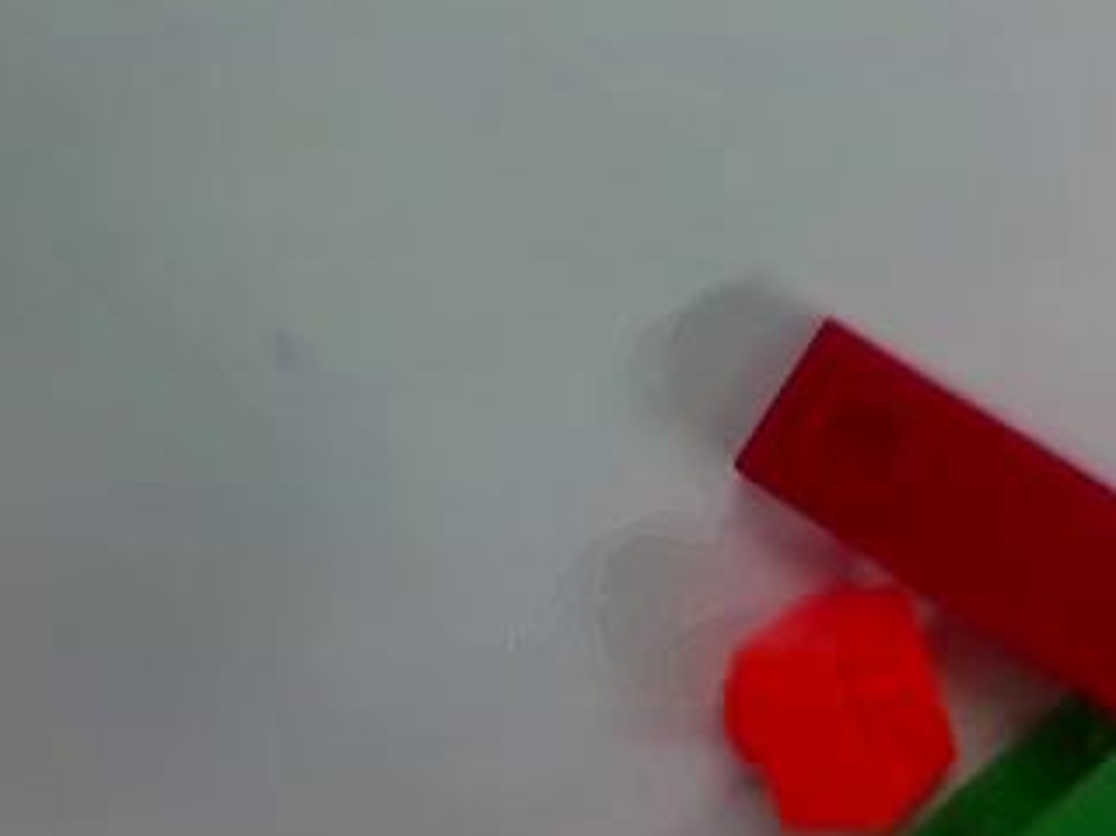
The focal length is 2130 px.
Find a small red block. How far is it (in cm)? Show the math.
Position in the image: (841, 718)
Edges: (799, 604), (875, 830)
Apparent size = sqrt((875 - 799)**2 + (830 - 604)**2) = 238 px
Physical size ~ 1.9 cm
Distance from the camera = focal length * physical size / apparent size = 2130 * 1.9 / 238 = 17.0 cm
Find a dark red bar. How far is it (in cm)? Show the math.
Position in the image: (1096, 589)
Edges: (991, 632), (1087, 473)
Apparent size = sqrt((1087 - 991)**2 + (632 - 473)**2) = 186 px
Physical size ~ 1.5 cm
Distance from the camera = focal length * physical size / apparent size = 2130 * 1.5 / 186 = 17.2 cm
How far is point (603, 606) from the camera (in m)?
0.191
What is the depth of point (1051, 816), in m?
0.173
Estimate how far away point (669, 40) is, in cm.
18.7
